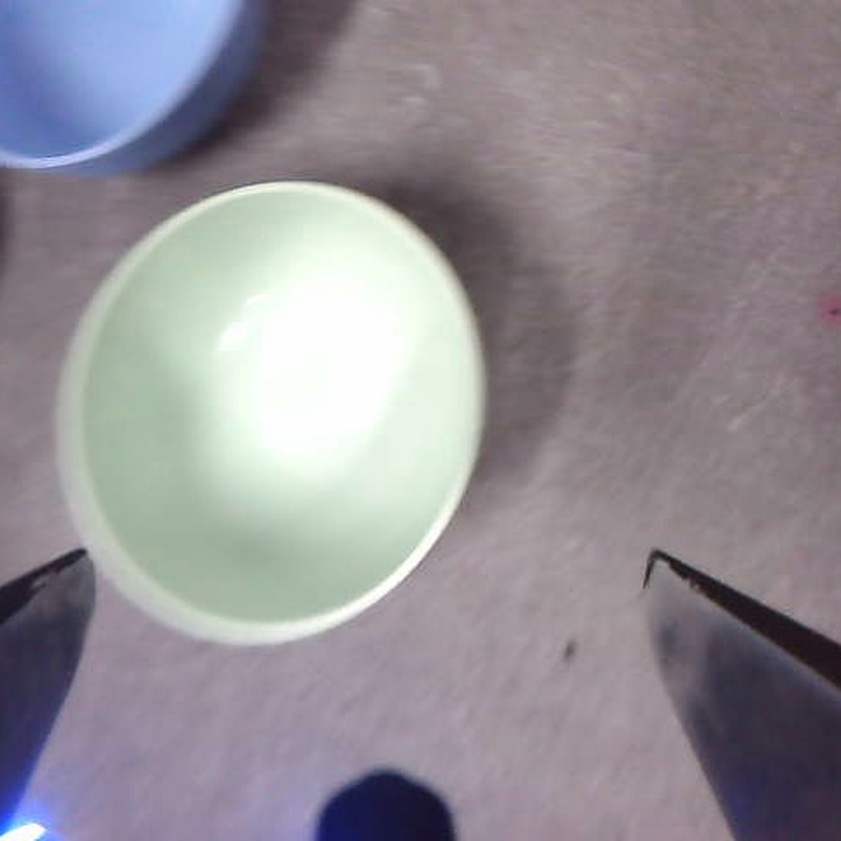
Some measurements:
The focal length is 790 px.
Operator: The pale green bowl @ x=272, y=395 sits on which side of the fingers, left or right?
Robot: The answer is left.
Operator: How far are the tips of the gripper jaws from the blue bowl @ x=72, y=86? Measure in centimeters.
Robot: Distance is 28.1cm.
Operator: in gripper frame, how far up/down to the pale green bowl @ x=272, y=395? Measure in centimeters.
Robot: Go 2.5cm down.
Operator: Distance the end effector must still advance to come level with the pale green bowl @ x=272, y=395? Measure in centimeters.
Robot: Still 15.9cm.
